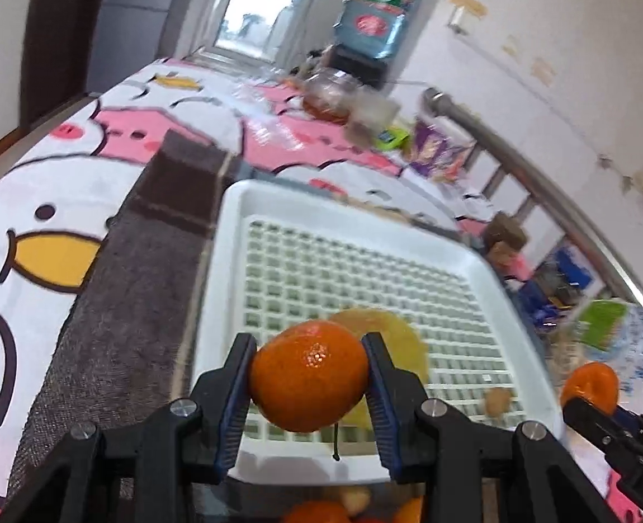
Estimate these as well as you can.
what is distance of the spot at pixel (x=124, y=246) to the camera
No need to be exact. Use a full sentence.

The distance from the camera to the spot at pixel (x=124, y=246) is 0.24 meters.

Looking at this photo, is the spot at pixel (x=478, y=203) or the spot at pixel (x=110, y=373) farther from where the picture was taken? Use a full sentence.

Of the spot at pixel (x=478, y=203) and the spot at pixel (x=110, y=373), the one sitting further away is the spot at pixel (x=478, y=203).

Tell me: the spot at pixel (x=251, y=17) or the spot at pixel (x=335, y=157), which is nearer the camera? Use a full sentence.

Out of the spot at pixel (x=251, y=17) and the spot at pixel (x=335, y=157), closest to the camera is the spot at pixel (x=335, y=157).

Guess how far the spot at pixel (x=431, y=100) is from the lens. No need to be exact. Use a full sentence.

The distance from the camera to the spot at pixel (x=431, y=100) comes out to 1.08 meters.

distance from camera to the spot at pixel (x=214, y=89)? No need to be exact. Use a full sentence.

By my estimate, the spot at pixel (x=214, y=89) is 0.57 meters from the camera.

Next, the distance between the spot at pixel (x=110, y=373) and the spot at pixel (x=124, y=246). No need to be exact. Use a full sentence.

The straight-line distance between the spot at pixel (x=110, y=373) and the spot at pixel (x=124, y=246) is 0.11 meters.

